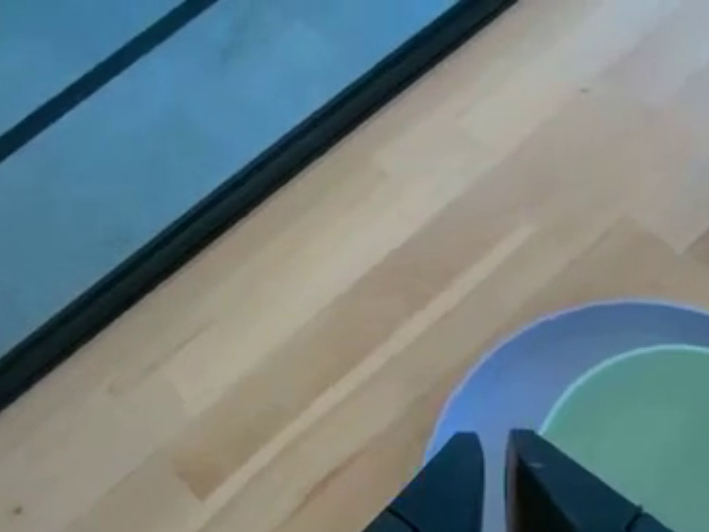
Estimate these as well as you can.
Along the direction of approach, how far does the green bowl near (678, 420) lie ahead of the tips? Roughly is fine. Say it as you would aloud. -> Two hundred ten millimetres
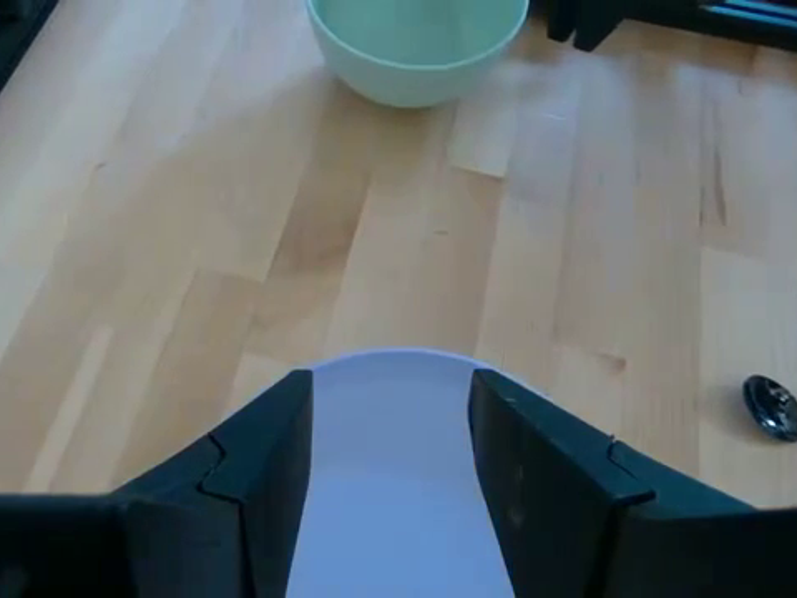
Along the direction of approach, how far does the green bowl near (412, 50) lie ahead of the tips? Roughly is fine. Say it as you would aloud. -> Three hundred ninety-two millimetres
